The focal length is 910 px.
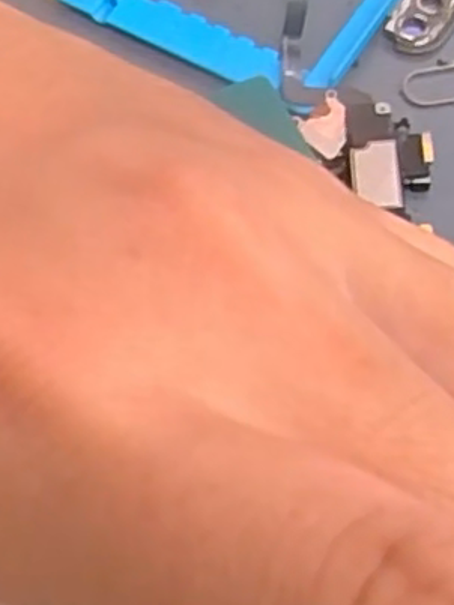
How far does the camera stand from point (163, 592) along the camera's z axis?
6.9 centimetres

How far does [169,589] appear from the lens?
6.8 cm

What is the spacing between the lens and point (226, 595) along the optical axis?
0.065m

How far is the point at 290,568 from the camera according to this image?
6.3cm

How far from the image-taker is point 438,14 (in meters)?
0.236

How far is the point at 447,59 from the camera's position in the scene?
231mm
